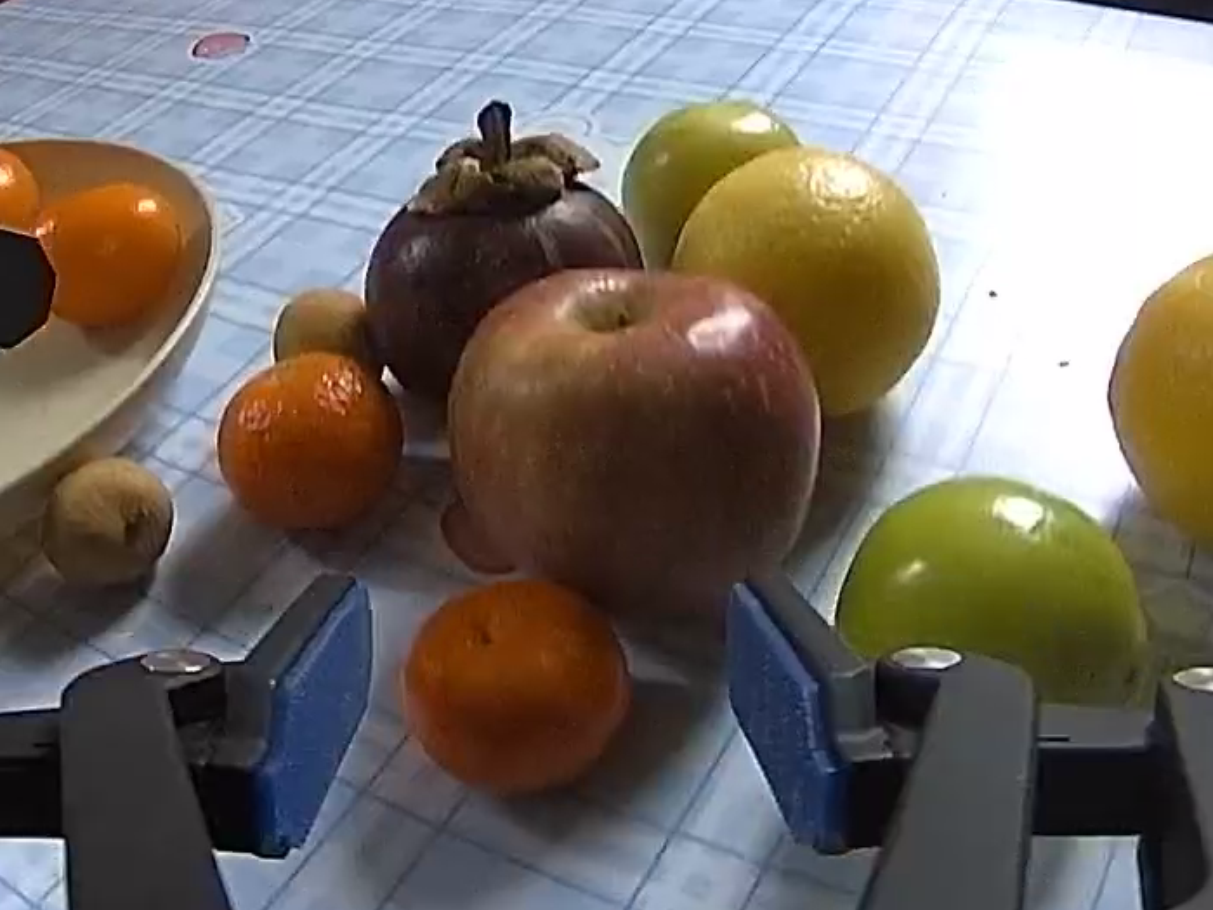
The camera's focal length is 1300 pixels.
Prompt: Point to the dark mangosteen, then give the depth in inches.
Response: [504, 250], 10.2 inches

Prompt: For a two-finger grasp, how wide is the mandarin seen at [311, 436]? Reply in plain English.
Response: The real width of the mandarin seen at [311, 436] is roughly 1.5 inches.

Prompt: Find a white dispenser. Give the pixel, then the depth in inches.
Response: The camera can't see the white dispenser from here.

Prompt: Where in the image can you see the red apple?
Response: [634, 431]

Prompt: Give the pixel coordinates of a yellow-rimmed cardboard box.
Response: No yellow-rimmed cardboard box in view, so I can't say.

